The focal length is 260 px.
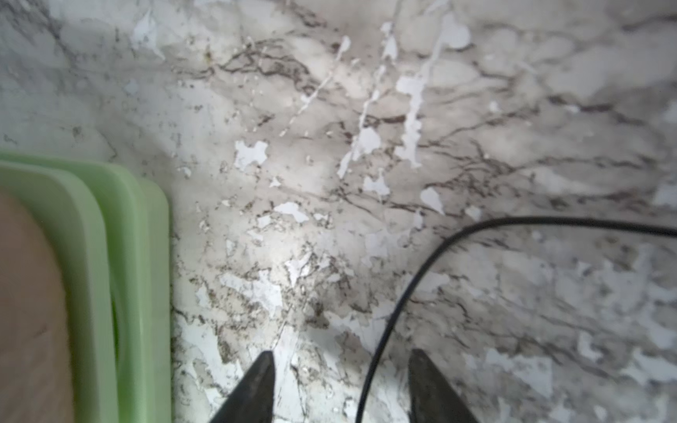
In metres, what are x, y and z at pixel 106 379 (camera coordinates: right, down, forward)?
(-0.089, 0.060, 0.097)

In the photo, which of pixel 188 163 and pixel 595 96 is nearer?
pixel 595 96

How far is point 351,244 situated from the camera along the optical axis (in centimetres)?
9.9

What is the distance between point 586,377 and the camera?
0.272 ft

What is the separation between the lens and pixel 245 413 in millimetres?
68

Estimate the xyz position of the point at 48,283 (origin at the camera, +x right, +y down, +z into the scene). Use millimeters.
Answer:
(-88, 20, 78)

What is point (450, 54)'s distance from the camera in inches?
3.29

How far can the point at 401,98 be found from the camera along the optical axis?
3.50 inches

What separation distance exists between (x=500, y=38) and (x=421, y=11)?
25 mm

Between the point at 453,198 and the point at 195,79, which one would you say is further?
the point at 195,79

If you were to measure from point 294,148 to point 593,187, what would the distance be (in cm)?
9.6

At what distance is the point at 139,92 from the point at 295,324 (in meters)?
0.119

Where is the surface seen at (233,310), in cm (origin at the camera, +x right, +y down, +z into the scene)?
(-4.8, 4.2, 11.8)

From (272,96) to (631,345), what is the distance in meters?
0.140

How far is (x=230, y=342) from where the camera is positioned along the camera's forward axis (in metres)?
0.120

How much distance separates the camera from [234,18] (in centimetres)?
10.2

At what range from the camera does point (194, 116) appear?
0.366 ft

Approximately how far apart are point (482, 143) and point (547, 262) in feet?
0.132

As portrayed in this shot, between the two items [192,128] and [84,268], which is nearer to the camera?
[84,268]

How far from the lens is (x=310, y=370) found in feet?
0.362
